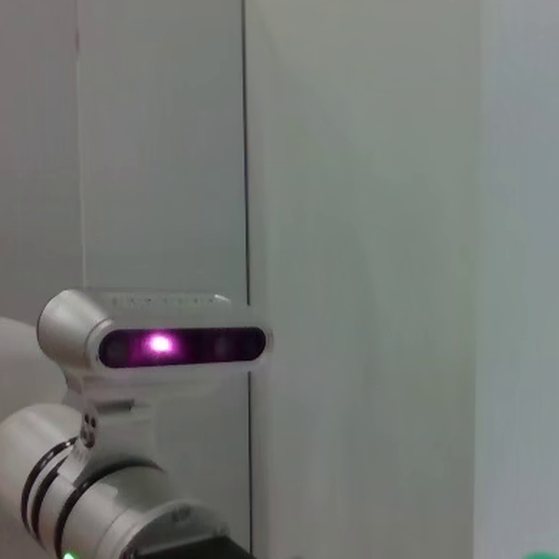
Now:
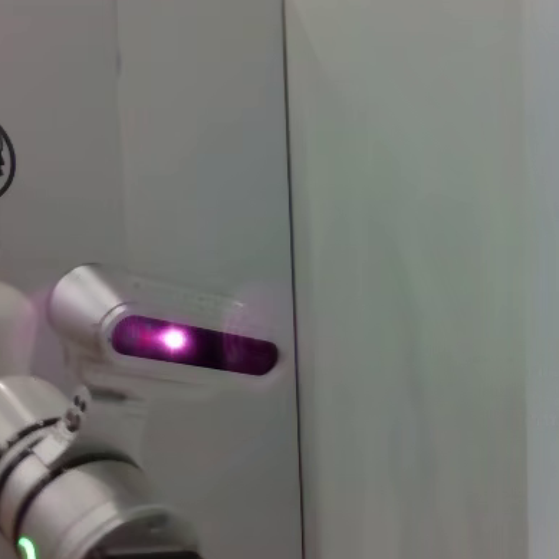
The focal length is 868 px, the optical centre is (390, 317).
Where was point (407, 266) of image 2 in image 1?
[362, 253]
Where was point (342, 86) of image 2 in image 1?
[302, 76]
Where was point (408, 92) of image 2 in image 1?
[367, 84]
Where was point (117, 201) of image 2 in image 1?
[72, 182]
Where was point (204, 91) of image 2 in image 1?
[163, 75]
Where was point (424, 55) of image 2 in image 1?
[384, 49]
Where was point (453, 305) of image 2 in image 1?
[406, 291]
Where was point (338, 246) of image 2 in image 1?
[294, 233]
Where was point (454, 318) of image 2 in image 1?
[407, 303]
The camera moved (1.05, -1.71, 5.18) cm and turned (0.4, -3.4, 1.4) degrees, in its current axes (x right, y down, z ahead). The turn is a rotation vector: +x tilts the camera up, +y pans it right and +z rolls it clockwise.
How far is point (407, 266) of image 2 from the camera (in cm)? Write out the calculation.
In image 1: (362, 253)
Lens distortion: small
With the camera's turn undone = (362, 253) rotated by (-0.4, 3.4, -1.4) degrees = (412, 259)
Parallax in y = 259 - 266 = -7 px, too small to triangulate
Depth ~ 152.3 cm
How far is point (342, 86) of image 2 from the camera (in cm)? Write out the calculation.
In image 1: (302, 76)
Lens distortion: small
With the camera's turn undone = (302, 76) rotated by (-0.4, 3.4, -1.4) degrees = (348, 85)
Parallax in x = 348 - 342 = 6 px, too small to triangulate
Depth ~ 180.1 cm
